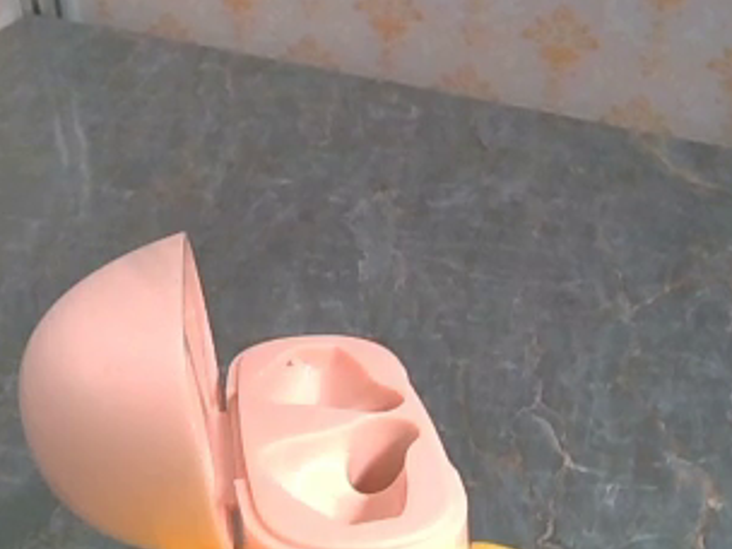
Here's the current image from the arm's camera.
Give the depth of point (477,78) relative to the camera. Give it in cm. Format: JSON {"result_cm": 78.1}
For this image, determine the depth of point (422,319). Give it in cm. Format: JSON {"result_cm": 52.4}
How far off is the pink charging case at pixel (340,492) from whoever took this picture? Give it in cm. Format: JSON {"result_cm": 9.0}
What's the camera-distance offset of point (620,71) beyond point (61,333)? Give it in cm. Format: JSON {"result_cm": 65.5}
Can you tell how far point (453,71) is from the camera? Give it in cm. Format: JSON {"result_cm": 78.6}
